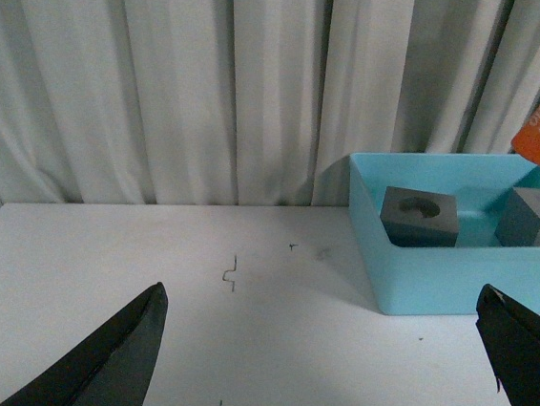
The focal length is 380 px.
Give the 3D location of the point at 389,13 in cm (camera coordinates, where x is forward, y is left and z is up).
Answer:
(45.7, -14.5, 22.8)

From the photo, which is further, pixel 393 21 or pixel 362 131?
pixel 362 131

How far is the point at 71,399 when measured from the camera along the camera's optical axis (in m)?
0.06

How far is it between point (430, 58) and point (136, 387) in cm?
54.3

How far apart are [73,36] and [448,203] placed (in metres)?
0.51

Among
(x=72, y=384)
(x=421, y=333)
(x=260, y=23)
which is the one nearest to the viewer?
(x=72, y=384)

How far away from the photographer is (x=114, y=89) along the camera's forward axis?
526 millimetres

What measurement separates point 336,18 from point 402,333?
37.5 cm

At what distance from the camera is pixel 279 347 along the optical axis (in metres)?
0.40

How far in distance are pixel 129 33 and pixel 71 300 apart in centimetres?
33.5

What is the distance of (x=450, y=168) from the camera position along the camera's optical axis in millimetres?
572

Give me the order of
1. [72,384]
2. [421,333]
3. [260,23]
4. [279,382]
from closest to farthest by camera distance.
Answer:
[72,384] → [279,382] → [421,333] → [260,23]

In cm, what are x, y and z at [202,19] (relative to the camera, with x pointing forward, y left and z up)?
(47.2, 8.3, 22.6)

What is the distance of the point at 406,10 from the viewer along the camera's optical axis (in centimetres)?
45.8

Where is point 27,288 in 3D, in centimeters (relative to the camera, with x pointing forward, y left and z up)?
(47.4, 30.1, -10.6)

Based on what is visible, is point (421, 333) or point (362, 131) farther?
point (362, 131)

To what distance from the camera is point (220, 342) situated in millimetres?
402

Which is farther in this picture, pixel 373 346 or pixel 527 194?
pixel 527 194

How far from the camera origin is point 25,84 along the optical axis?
0.53 meters

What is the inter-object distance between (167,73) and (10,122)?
254 millimetres

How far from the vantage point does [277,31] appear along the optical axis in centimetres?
47.2

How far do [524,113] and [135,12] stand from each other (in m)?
0.55

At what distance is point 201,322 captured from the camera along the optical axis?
42.6cm
